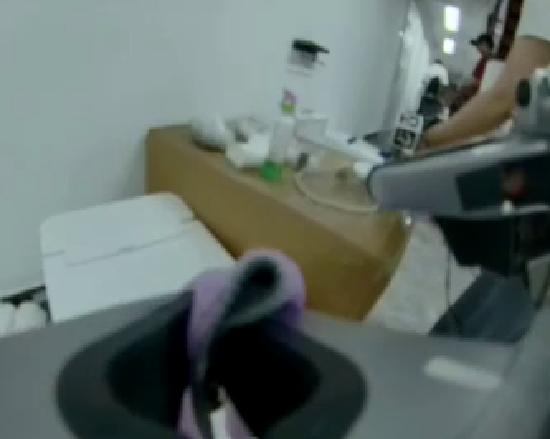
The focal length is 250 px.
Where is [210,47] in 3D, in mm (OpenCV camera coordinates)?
(-207, -636, 756)

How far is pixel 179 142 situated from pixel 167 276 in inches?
16.02

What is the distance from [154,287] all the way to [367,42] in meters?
2.464

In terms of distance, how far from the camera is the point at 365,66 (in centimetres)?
208.6

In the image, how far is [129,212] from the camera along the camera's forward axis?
1.885 feet

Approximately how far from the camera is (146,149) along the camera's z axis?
76.1 cm

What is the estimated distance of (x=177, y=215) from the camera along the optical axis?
63.4cm

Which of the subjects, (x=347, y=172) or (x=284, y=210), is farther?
(x=347, y=172)

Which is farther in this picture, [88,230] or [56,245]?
[88,230]

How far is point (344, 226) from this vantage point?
0.489 m

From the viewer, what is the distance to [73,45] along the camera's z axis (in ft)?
1.311

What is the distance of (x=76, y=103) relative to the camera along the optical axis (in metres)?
0.492

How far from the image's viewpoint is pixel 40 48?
1.103 feet

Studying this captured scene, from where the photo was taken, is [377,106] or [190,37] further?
[377,106]

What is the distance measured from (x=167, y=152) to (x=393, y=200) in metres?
0.682

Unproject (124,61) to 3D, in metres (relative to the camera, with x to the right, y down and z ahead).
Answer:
(-0.423, -0.463, 0.540)

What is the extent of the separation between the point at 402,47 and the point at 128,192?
12.778 ft
